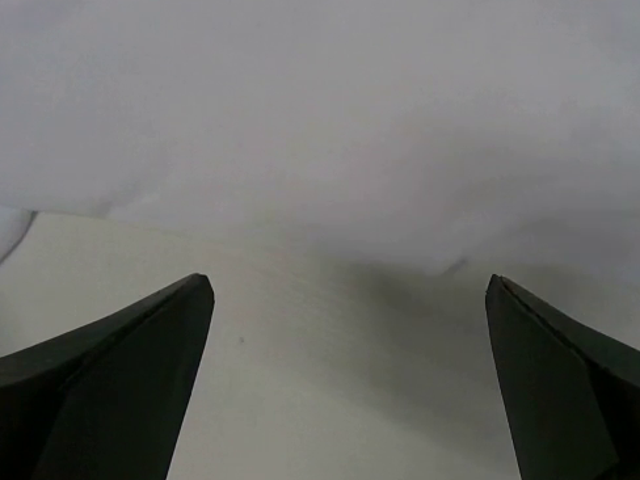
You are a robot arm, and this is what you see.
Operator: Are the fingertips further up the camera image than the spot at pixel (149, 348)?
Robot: Yes.
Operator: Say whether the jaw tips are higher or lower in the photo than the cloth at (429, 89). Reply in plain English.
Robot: The jaw tips are lower in the photo.
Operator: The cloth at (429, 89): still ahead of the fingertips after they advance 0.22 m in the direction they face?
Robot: No
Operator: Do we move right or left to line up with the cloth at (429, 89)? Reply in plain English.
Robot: Relative to the end effector, the cloth at (429, 89) falls on the right.
